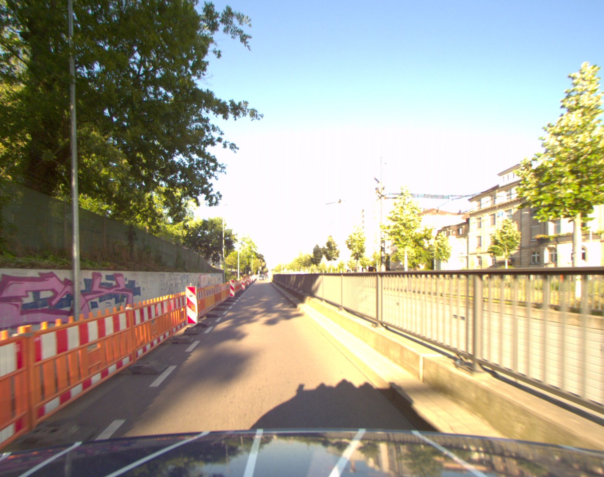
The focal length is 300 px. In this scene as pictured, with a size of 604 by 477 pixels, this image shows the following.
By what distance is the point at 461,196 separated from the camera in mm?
24488

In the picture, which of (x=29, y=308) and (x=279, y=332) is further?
(x=279, y=332)

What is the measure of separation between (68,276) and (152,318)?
3.16 metres

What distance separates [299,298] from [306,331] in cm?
732

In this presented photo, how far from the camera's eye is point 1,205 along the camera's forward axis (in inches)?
267

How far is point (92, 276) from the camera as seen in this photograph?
25.6ft

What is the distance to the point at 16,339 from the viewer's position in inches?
198

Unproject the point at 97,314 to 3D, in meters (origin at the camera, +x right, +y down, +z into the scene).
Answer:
(-6.05, 2.20, 7.93)

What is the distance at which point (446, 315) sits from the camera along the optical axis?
353cm

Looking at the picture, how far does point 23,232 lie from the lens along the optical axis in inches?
292

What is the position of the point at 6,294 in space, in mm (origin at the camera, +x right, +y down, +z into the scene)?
(-5640, 1041, 4939)

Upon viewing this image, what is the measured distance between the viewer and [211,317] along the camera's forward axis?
1065 centimetres

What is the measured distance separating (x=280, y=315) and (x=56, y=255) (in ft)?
25.9

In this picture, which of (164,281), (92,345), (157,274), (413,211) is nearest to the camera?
(92,345)

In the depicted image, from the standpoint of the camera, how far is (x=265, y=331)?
8507 millimetres

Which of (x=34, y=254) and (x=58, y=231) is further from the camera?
(x=58, y=231)

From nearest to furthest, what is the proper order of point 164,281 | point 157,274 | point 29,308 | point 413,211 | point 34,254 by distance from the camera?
point 29,308
point 34,254
point 157,274
point 164,281
point 413,211

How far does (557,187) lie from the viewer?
1002cm

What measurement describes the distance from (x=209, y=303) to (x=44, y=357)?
9.22m

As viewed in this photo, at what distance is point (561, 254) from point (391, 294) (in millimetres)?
52008

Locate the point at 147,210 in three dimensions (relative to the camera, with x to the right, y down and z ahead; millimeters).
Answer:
(-6639, -1173, 12325)

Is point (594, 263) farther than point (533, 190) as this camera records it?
Yes

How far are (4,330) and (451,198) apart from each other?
25814 millimetres
